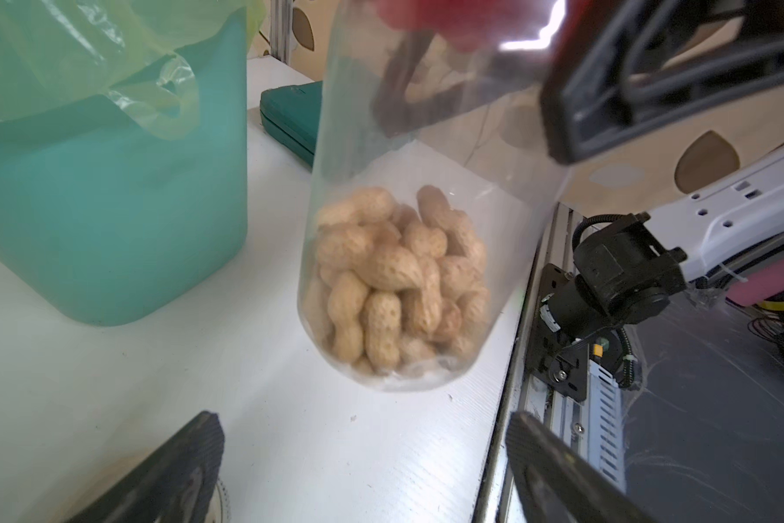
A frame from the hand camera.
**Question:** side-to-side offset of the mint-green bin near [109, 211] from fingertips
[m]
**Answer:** 0.159 to the left

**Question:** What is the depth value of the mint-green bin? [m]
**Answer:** 0.181

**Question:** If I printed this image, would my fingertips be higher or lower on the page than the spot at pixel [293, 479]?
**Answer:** higher

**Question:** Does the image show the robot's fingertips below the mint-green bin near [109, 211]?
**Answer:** yes

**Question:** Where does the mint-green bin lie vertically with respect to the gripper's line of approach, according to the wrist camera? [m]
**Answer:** 0.032 up

